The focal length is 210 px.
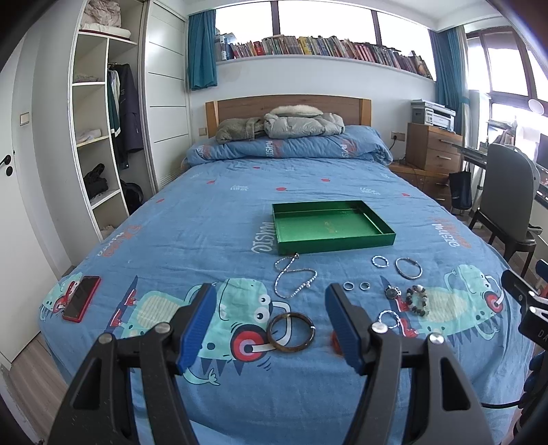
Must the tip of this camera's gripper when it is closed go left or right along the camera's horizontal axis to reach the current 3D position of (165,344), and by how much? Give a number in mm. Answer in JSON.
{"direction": "left", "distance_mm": 41}

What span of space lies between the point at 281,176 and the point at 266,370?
0.930 metres

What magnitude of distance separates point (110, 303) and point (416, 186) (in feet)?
7.058

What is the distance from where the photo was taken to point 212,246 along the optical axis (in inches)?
20.30

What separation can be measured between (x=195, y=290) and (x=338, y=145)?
1397 mm

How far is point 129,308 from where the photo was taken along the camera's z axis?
34.7 centimetres

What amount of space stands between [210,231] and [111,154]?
1.067 metres

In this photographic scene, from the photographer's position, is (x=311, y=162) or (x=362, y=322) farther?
(x=311, y=162)

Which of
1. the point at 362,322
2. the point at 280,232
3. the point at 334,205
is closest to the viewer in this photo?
the point at 362,322

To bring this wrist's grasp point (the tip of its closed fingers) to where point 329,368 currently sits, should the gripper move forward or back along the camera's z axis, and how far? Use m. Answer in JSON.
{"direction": "forward", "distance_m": 0.117}

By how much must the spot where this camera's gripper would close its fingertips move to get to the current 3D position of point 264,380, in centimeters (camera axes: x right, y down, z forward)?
(-0.9, 17.6, 11.1)

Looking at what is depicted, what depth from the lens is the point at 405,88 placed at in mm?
1444

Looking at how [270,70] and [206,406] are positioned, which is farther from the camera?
[270,70]

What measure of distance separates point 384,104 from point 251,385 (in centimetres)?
230.1

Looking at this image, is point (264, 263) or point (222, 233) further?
point (222, 233)

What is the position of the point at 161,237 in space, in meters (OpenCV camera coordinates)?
(-0.335, 0.019, 0.581)

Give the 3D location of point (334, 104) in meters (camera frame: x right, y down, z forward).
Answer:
(0.577, -1.156, 1.623)

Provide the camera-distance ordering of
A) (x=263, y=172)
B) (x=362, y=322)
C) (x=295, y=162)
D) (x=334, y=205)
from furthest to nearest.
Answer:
(x=295, y=162)
(x=263, y=172)
(x=334, y=205)
(x=362, y=322)

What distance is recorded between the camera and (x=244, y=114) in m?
1.747

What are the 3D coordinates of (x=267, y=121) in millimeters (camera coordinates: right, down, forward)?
(-29, -800, 1392)

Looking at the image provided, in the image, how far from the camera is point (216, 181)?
1.011 m

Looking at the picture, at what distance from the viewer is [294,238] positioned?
1.725ft

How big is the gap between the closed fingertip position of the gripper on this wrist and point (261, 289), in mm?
273

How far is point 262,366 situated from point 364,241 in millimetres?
356

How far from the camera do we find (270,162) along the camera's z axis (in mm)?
1331

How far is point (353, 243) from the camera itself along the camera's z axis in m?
0.465

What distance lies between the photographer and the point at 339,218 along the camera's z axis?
2.004 ft
